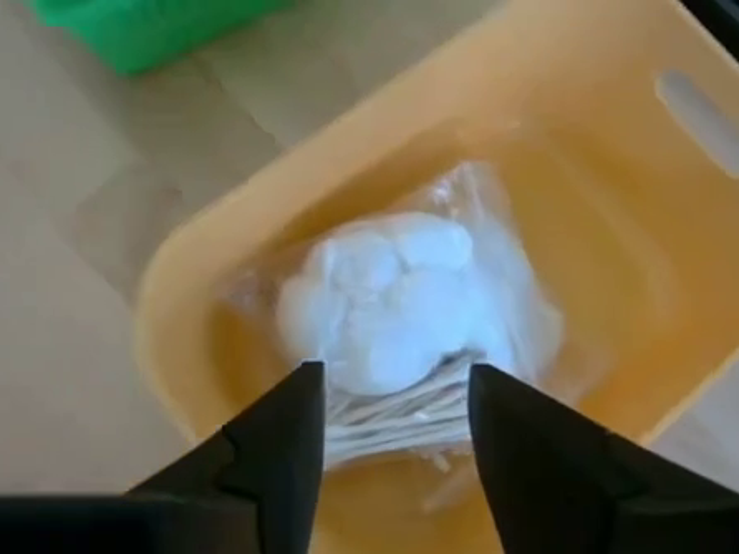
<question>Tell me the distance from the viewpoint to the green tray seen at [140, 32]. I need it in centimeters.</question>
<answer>21.6</answer>
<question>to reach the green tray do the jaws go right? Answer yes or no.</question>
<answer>no</answer>
